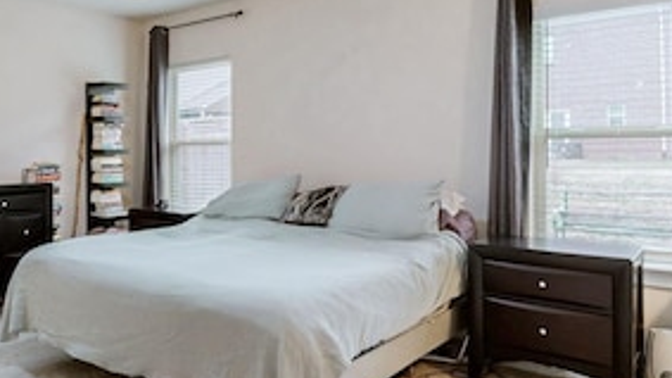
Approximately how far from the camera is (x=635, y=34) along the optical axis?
142 inches

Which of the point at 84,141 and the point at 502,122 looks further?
the point at 84,141

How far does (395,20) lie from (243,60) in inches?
53.7

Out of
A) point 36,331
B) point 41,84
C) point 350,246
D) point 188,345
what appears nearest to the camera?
point 188,345

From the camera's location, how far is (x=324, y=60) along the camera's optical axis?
455 centimetres

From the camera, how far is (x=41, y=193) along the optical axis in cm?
414

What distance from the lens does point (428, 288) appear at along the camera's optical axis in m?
3.10

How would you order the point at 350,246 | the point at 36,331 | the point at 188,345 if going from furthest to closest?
the point at 350,246 > the point at 36,331 > the point at 188,345

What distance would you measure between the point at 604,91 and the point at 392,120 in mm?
1235

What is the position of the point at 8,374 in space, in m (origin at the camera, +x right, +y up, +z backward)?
(-1.72, -0.98, -2.93)

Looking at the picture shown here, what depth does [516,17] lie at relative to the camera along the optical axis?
3.70 meters

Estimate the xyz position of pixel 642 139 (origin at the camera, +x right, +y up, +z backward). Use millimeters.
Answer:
(1565, 283, -3627)

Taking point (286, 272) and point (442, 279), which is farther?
point (442, 279)

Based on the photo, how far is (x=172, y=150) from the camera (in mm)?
5464

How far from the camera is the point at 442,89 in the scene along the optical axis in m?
4.09

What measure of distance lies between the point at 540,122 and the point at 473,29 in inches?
27.4

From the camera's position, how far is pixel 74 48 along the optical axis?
491 centimetres

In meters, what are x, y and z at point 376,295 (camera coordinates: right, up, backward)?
(0.14, -0.44, -2.67)

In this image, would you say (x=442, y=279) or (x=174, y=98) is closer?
(x=442, y=279)

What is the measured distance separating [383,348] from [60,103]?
140 inches

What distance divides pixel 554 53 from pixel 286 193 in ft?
6.22

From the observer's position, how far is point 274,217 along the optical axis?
14.0 ft

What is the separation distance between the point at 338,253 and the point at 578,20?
6.39ft
